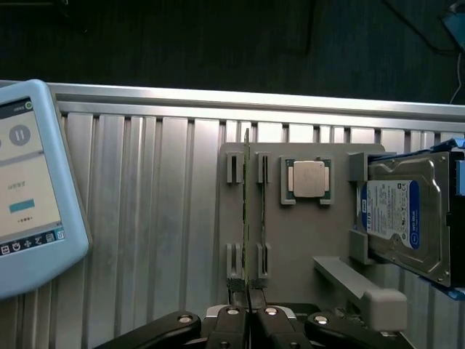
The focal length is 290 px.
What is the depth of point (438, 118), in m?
0.372
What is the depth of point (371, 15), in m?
1.251
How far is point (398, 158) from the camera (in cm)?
26.8
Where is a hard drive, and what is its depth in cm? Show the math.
Position in the image: (410, 205)
Edge pixels: (410, 153), (410, 270)
Span in pixels = 270 - 153 = 117 px
Real span ≈ 10.3 cm
Distance = focal length × real span / span in pixels = 290 × 10.3 / 117 = 25.5 cm
